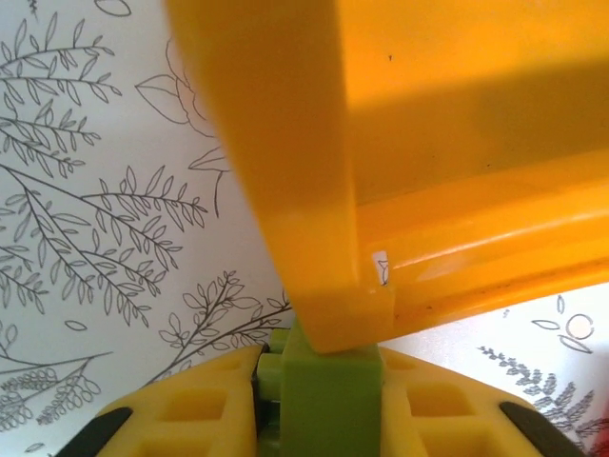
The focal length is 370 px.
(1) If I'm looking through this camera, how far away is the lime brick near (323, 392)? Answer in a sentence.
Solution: That's 6.7 centimetres.
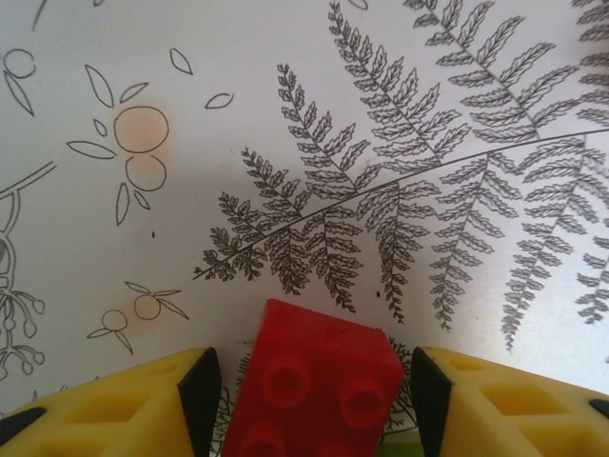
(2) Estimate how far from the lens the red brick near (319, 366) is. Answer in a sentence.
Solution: The depth is 7.6 centimetres.
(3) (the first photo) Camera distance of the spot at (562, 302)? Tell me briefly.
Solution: 10.1 centimetres from the camera.
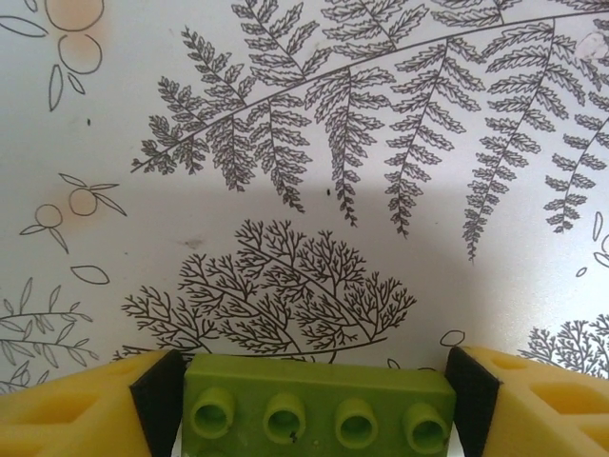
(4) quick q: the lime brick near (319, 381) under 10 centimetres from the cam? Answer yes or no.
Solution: Yes
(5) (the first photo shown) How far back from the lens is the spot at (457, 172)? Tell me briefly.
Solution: Close to 9.7 centimetres.
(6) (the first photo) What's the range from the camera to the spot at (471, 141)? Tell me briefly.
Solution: Depth: 9.6 centimetres.
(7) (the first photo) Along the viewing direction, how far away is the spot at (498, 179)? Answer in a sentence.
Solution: That's 9.4 centimetres.
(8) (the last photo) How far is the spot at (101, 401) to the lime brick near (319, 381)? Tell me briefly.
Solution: Straight line: 4.4 centimetres.
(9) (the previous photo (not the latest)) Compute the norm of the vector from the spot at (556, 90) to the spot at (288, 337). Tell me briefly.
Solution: Around 8.6 centimetres, point to point.
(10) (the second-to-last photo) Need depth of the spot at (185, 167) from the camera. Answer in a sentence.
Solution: The camera is 8.8 centimetres from the spot at (185, 167).
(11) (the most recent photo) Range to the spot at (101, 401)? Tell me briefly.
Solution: Depth: 6.6 centimetres.
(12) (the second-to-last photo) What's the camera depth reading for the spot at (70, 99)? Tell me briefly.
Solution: Maybe 8.5 centimetres.
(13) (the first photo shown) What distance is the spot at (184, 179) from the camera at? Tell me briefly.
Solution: Somewhere near 9.8 centimetres.
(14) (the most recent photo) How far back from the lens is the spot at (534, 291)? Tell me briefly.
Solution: 9.1 centimetres.
